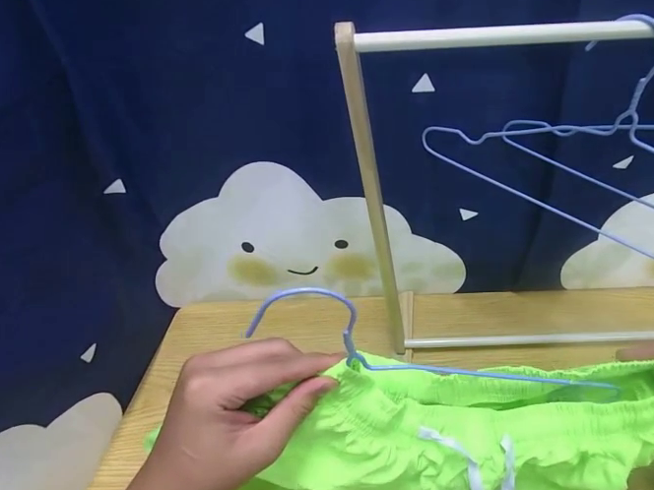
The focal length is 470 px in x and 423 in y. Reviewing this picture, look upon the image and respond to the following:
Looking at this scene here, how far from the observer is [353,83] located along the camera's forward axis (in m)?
0.359

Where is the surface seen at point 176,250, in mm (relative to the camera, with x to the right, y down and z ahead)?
(-199, 9, 693)

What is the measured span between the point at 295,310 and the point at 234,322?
90 mm

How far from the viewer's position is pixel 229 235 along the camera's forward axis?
692mm

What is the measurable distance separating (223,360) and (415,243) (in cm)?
38.9

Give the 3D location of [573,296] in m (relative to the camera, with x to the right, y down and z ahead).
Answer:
(0.370, 0.088, 0.660)

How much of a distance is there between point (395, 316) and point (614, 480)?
0.304 m

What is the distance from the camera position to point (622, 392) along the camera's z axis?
1.098ft

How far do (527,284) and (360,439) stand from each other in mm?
434

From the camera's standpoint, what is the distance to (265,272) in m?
0.723

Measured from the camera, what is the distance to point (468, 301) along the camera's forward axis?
2.289 feet

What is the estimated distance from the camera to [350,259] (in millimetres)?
677

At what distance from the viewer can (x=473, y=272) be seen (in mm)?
667

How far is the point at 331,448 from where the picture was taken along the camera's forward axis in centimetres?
34.3

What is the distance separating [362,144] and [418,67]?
0.139m

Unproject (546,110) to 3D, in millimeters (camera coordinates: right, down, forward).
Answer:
(227, -158, 463)

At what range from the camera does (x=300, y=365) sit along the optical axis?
12.38 inches

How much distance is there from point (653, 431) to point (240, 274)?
0.573 meters
